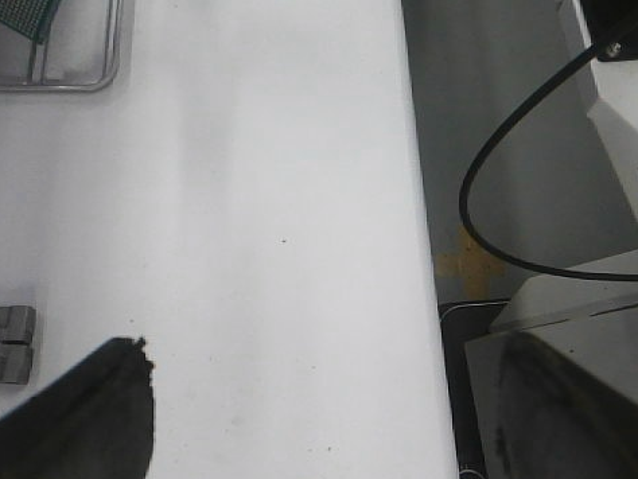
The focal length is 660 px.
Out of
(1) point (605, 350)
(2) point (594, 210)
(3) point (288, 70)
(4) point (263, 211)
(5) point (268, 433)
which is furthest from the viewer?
(2) point (594, 210)

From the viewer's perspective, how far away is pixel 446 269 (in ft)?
3.797

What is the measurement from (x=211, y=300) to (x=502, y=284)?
87.4 cm

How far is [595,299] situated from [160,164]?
1.880 feet

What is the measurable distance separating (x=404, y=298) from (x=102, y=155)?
7.62 inches

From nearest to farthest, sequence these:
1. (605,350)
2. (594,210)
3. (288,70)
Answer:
(288,70) → (605,350) → (594,210)

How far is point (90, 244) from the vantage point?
1.209ft

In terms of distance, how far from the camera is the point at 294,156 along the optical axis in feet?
1.291

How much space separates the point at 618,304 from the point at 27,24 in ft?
2.075

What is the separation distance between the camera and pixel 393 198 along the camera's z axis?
1.266 feet

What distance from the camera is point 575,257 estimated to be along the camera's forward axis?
118.0cm

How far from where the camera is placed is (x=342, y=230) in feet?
1.240

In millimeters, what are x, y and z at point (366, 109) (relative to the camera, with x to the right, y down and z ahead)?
(30, -80, 406)

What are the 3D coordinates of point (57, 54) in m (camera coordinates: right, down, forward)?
(-0.161, -0.114, 0.406)

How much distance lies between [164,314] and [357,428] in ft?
0.388

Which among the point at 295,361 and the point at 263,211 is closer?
the point at 295,361

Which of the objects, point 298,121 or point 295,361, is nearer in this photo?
point 295,361

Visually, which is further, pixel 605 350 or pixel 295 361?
pixel 605 350

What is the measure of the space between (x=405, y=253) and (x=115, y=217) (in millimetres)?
166

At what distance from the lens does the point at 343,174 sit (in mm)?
390

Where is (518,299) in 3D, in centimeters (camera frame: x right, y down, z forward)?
(28.8, 8.6, 95.5)

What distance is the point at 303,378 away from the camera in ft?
1.143

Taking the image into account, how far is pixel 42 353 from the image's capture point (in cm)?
34.6
